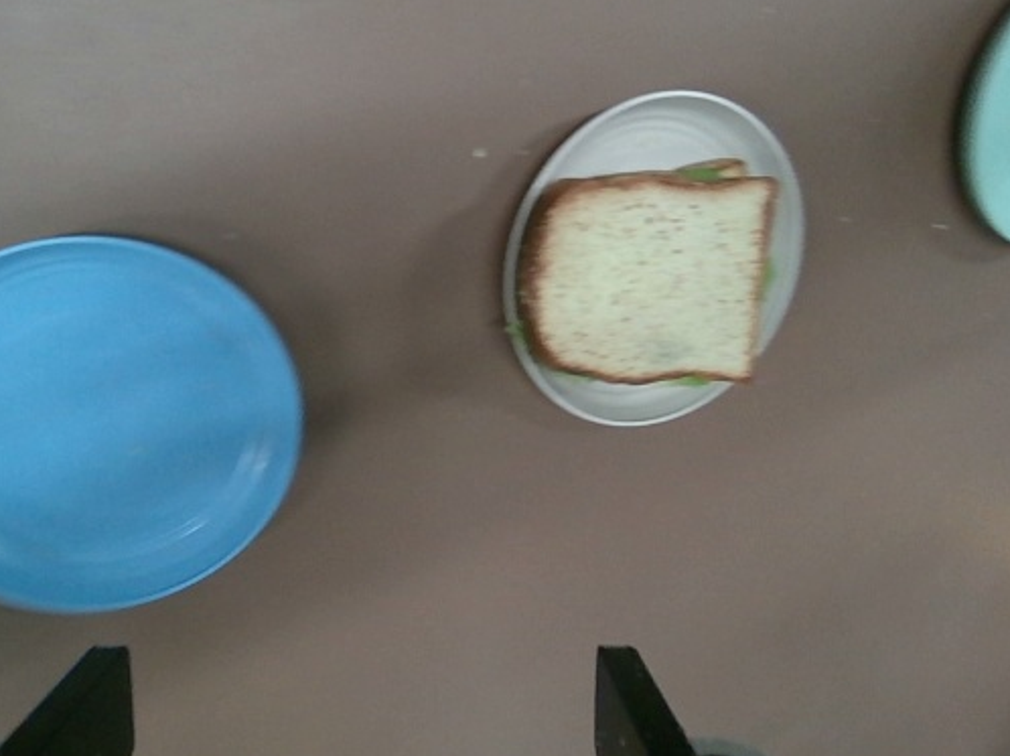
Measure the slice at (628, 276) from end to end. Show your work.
Actual span ≈ 14.0 cm
Endpoints: (519, 269), (762, 285)
Span in the image = √((762 - 519)² + (285 - 269)²) = 244 px
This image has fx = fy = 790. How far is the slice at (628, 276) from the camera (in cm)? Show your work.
Distance = focal length × actual span / span in the image = 790 × 14.0 / 244 = 45.3 cm
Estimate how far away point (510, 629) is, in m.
0.542
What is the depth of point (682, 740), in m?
0.116
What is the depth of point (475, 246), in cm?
44.8
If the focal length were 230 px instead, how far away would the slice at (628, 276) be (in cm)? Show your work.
Distance = focal length × actual span / span in the image = 230 × 14.0 / 244 = 13.2 cm
